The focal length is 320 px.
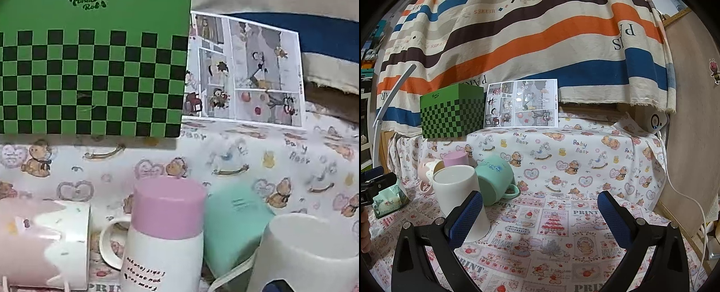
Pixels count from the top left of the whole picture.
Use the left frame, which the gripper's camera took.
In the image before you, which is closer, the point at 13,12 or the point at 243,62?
the point at 13,12

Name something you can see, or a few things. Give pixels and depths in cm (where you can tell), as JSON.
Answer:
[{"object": "comic sheet", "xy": [250, 70], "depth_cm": 43.9}, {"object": "green checkered box", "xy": [88, 65], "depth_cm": 25.7}, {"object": "pink lid", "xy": [169, 209], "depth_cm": 24.6}, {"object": "mint green mug", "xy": [231, 236], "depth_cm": 27.5}, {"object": "plain white cup", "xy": [296, 283]}]

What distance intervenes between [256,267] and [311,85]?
373 millimetres

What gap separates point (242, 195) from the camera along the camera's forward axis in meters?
0.321

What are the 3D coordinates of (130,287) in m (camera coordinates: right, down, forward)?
(-0.042, 0.127, 0.263)

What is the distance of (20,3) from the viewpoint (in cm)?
22.7

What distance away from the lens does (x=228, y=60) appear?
0.430m

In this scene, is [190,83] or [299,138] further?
[190,83]

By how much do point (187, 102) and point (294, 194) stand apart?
0.569 ft

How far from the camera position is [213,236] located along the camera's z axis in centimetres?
29.1

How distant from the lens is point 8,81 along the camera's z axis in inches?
9.55

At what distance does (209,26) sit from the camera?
16.88 inches

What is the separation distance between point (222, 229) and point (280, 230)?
0.318ft

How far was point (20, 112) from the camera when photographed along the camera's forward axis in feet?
0.829

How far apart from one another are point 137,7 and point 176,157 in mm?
147

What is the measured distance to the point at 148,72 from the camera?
271 millimetres

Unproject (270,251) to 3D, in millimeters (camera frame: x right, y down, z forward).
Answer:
(59, 64, 189)

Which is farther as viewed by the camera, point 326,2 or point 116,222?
point 326,2
